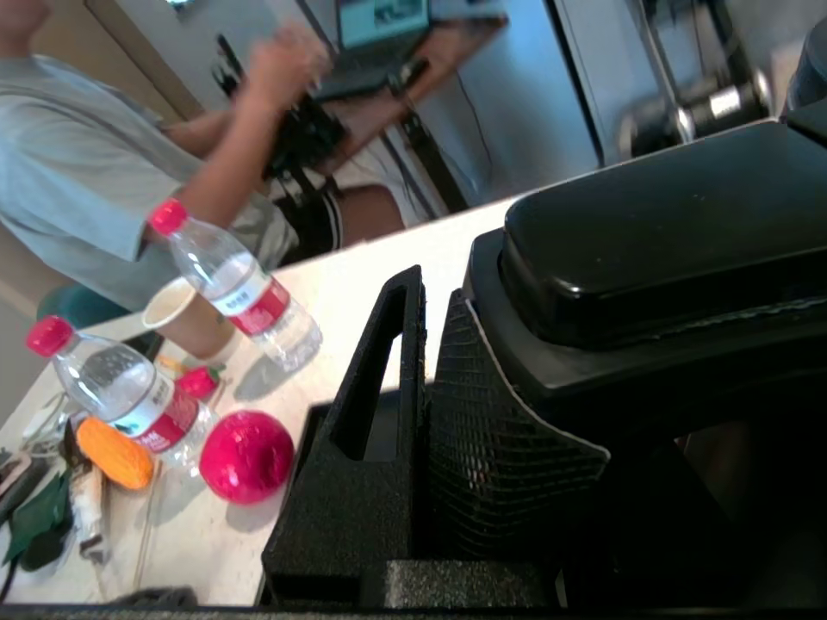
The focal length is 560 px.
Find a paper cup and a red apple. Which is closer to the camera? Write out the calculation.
Paper cup: at (185, 319), depth ~ 63.9 cm
Red apple: at (246, 457), depth ~ 46.5 cm
Depths: 46.5 < 63.9
Closer to the camera: red apple
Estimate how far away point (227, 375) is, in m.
0.664
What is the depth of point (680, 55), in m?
1.245
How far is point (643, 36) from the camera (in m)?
1.215
